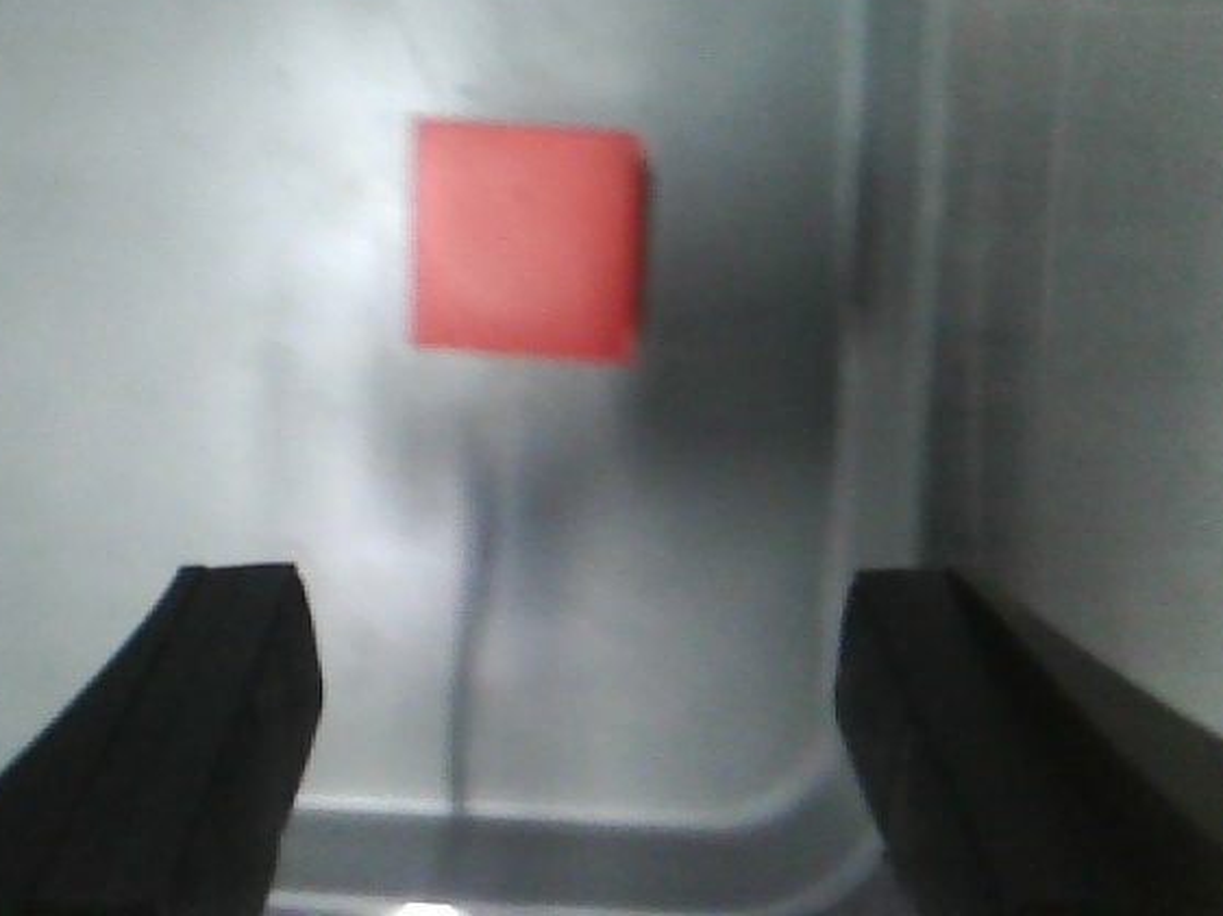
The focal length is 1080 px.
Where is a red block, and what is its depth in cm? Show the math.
Pixel: (527, 209)
Endpoints: (518, 354), (531, 126)
Apparent size = √((531 − 518)² + (354 − 126)²) = 228 px
Real size ≈ 3.6 cm
Distance from the camera = focal length × real size / apparent size = 1080 × 3.6 / 228 = 17.1 cm
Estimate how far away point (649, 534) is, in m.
0.207
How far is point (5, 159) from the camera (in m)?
0.206
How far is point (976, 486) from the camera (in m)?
0.204
